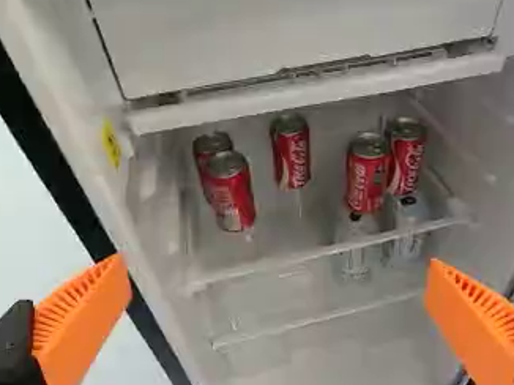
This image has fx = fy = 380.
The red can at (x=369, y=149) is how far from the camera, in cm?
About 48.6 centimeters.
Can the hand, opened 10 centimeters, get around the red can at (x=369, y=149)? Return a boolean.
True
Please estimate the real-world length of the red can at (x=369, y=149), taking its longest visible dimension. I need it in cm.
About 10.9 centimeters.
